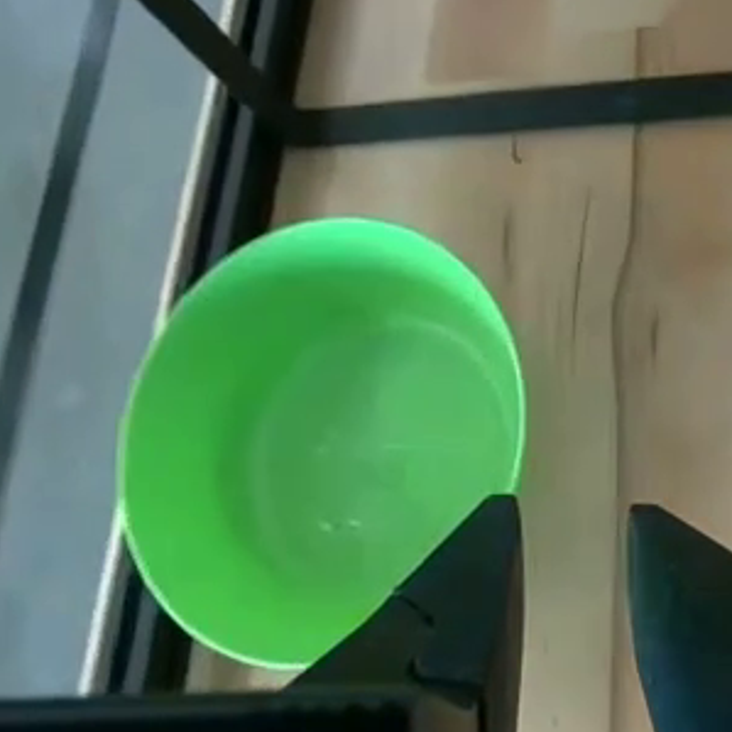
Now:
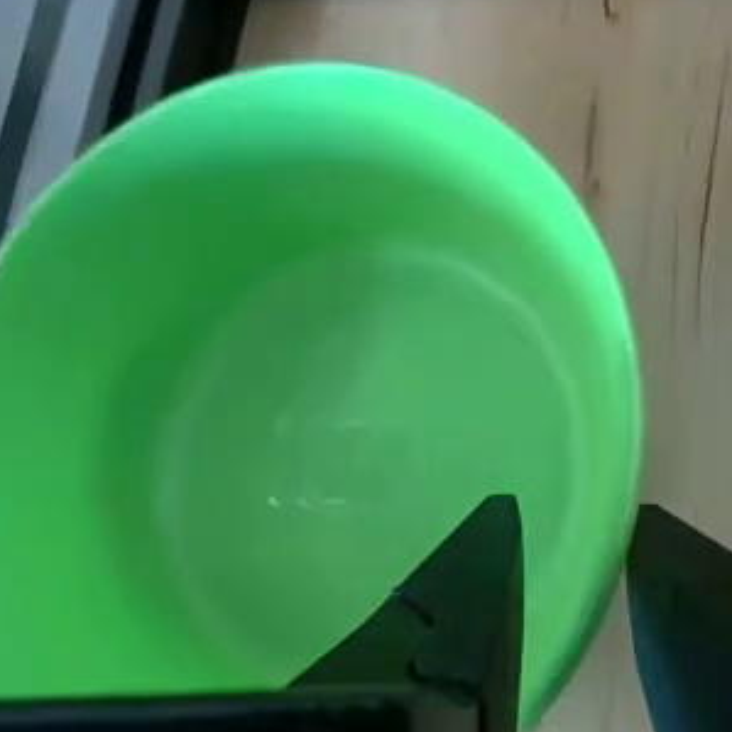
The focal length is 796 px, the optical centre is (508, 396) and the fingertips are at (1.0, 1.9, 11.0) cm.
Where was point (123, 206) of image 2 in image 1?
[221, 308]
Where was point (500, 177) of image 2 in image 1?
[454, 281]
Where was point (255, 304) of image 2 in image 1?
[299, 358]
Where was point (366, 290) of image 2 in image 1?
[368, 344]
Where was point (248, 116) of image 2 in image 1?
[300, 248]
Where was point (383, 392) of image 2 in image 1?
[389, 419]
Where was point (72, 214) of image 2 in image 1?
[193, 315]
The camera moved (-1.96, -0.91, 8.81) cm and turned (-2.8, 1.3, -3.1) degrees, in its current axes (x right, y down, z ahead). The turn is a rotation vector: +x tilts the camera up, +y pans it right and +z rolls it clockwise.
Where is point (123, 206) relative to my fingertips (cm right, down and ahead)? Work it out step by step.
Same point in image 1: (221, 308)
Lens distortion: small
Without the rotation = (221, 308) rotated by (2.8, -1.3, 3.1) degrees = (205, 251)
Shift in x = 205 - 123 = 82 px
Pixels from centre = 205 - 508 = -303 px
Depth = (focal length * move right - pixels from centre * move ahead) / shift = (796 * (-1.96) - (-303) * 8.81) / 82 = (-1560.16 - (-2669.43)) / 82 = 1109.27 / 82 = 13.5 cm
Right of the camera = (x - centre x) * depth / focal length = (123 - 508) * 13.5 / 796 = -6.5 cm
Down from the camera = (y - centre y) * depth / focal length = (206 - 396) * 13.5 / 796 = -3.2 cm
Offset = (right, down, depth) - fingertips = (-6.5, -3.2, 13.5) - (1.0, 1.9, 11.0) = (-7.5, -5.1, 2.5) cm
Between the fingers? no
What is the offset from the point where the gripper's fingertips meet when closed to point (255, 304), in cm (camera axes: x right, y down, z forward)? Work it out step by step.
Same point in image 1: (299, 358)
Lens distortion: small
Without the rotation = (299, 358) rotated by (2.8, -1.3, 3.1) degrees = (282, 307)
Shift in x = 282 - 255 = 27 px
Pixels from centre = 282 - 508 = -226 px
Depth = (focal length * move right - pixels from centre * move ahead) / shift = (796 * (-1.96) - (-226) * 8.81) / 27 = (-1560.16 - (-1991.06)) / 27 = 430.9 / 27 = 16.0 cm
Right of the camera = (x - centre x) * depth / focal length = (255 - 508) * 16.0 / 796 = -5.1 cm
Down from the camera = (y - centre y) * depth / focal length = (304 - 396) * 16.0 / 796 = -1.8 cm
Offset = (right, down, depth) - fingertips = (-5.1, -1.8, 16.0) - (1.0, 1.9, 11.0) = (-6.1, -3.7, 5.0) cm
Between the fingers? no
